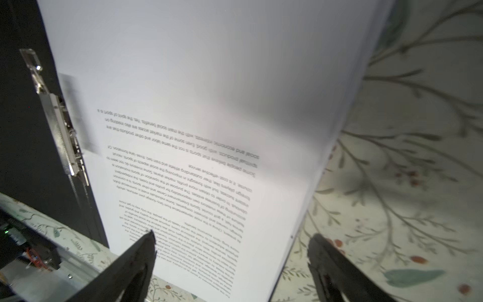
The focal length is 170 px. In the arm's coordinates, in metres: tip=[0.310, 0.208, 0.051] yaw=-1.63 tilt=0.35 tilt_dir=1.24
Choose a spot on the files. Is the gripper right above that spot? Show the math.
Files: pixel (209, 91)
Where the gripper would land: (250, 196)
Gap right in the picture ≈ -0.028 m
Gap up in the picture ≈ 0.073 m
Picture right, in the arm's axes = (cos(yaw), sin(yaw)) = (cos(-1.63), sin(-1.63)) = (-0.059, -0.998)
Picture up, in the arm's axes = (-sin(yaw), cos(yaw)) = (0.998, -0.059)
Move = gap right · picture right + gap up · picture up = -0.028 · (-0.059, -0.998) + 0.073 · (0.998, -0.059) = (0.075, 0.024) m
New position = tip + move = (0.310, 0.208) + (0.075, 0.024) = (0.385, 0.232) m
Length of the move = √(0.075² + 0.024²) = 0.079 m
Lined up (within 0.02 m)? 0.079 ≥ 0.02, so no
